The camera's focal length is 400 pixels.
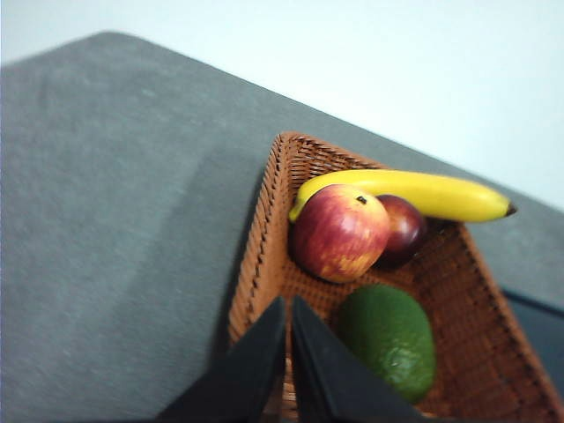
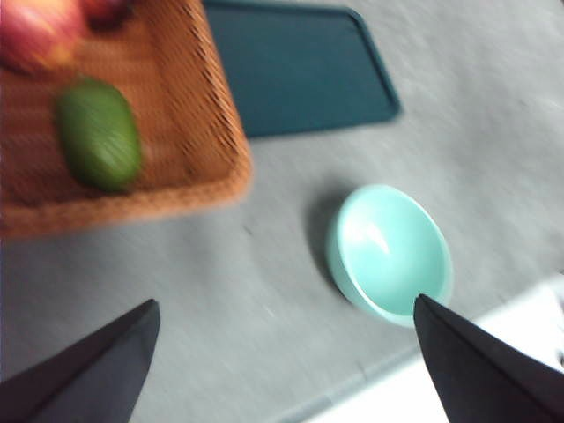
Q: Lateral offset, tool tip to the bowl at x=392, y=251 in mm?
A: right: 107 millimeters
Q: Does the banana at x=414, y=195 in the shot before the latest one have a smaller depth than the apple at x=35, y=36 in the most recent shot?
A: nope
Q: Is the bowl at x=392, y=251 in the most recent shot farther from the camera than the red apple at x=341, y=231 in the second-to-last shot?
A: yep
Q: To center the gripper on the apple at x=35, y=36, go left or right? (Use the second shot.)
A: left
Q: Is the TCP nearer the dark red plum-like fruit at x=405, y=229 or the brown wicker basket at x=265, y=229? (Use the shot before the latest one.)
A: the brown wicker basket
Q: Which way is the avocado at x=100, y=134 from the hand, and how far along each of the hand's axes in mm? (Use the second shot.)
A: left: 125 millimeters, up: 26 millimeters and forward: 160 millimeters
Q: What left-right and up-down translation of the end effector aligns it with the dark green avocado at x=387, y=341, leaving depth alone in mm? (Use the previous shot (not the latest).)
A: right: 53 millimeters and down: 71 millimeters
